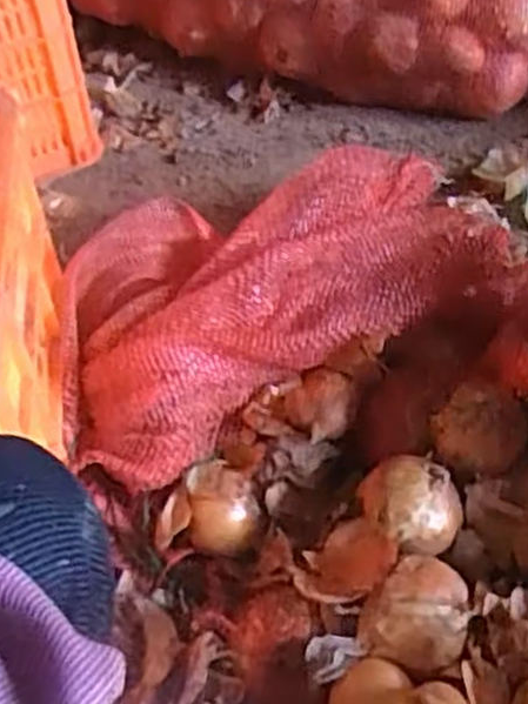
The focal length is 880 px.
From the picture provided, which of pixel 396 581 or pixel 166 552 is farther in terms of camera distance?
pixel 166 552

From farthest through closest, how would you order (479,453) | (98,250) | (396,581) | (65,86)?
(65,86)
(98,250)
(479,453)
(396,581)

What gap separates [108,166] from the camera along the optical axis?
1098mm

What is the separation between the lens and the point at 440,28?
100.1 cm

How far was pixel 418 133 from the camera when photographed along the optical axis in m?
1.148

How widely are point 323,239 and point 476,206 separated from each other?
0.191 meters

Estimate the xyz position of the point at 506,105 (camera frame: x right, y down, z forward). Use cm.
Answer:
(31.3, -31.8, 108.4)

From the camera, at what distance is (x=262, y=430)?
0.738m

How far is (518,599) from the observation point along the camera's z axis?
61.8 cm

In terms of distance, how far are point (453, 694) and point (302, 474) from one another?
0.217m

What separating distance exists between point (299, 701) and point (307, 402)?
0.758 ft

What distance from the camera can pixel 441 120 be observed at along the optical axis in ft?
3.719

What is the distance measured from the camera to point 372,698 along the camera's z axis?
596mm

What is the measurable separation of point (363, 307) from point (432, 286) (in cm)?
7.1

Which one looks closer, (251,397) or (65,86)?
(251,397)

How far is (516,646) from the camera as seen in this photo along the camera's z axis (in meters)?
0.602

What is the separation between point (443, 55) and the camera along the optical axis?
1.026 meters

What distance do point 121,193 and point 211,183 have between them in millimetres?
107

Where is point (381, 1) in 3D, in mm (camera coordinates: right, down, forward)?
(146, -438, 1047)

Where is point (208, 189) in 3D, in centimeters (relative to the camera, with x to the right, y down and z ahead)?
(-6.7, -19.8, 106.1)

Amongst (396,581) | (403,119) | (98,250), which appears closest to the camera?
(396,581)

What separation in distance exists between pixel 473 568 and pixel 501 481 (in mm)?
67

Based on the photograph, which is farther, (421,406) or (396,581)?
(421,406)
